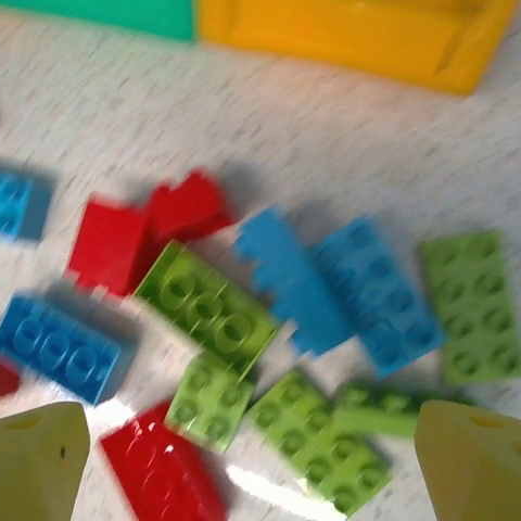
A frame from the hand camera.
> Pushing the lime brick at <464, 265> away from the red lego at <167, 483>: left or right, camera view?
right
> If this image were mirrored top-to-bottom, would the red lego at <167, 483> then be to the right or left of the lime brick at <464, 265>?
left
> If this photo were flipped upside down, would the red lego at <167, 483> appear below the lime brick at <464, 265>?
no
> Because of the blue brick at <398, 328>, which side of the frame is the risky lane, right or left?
right
